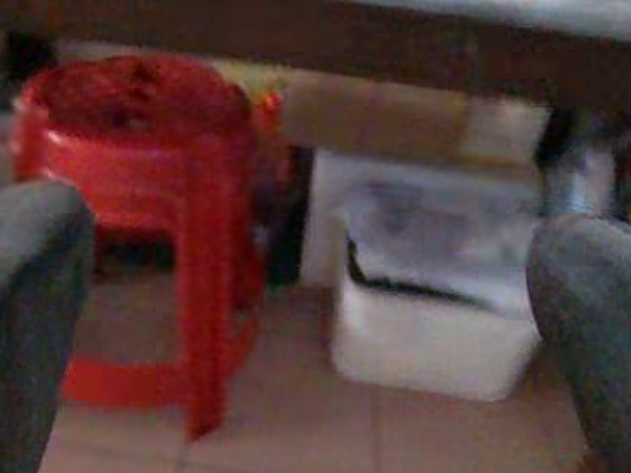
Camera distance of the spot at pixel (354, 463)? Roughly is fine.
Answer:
102 centimeters
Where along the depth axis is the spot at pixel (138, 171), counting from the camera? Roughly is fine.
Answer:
77 centimeters
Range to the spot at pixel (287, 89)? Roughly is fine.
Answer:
110 centimeters
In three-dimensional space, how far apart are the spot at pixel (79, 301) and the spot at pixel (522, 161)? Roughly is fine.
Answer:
119 centimeters
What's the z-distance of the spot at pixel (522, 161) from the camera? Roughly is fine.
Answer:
120 centimeters
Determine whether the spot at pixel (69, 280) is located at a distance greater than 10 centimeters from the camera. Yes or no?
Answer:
No
